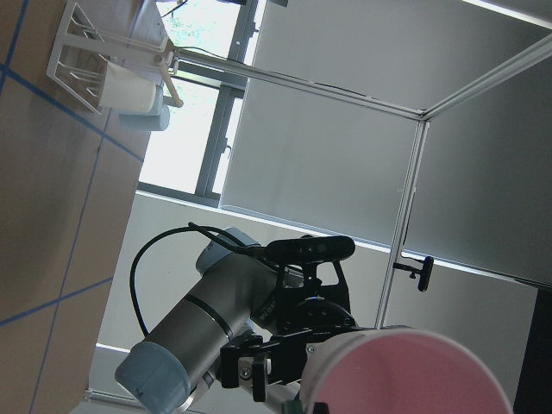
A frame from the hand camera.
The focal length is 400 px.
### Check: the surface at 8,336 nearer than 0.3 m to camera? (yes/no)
No.

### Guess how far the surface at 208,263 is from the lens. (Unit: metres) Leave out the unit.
0.53

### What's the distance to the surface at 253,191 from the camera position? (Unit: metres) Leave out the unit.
2.55

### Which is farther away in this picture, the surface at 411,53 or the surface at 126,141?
surface at 411,53

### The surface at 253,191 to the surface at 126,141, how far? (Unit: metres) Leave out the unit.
1.47

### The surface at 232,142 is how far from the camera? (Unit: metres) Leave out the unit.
2.70

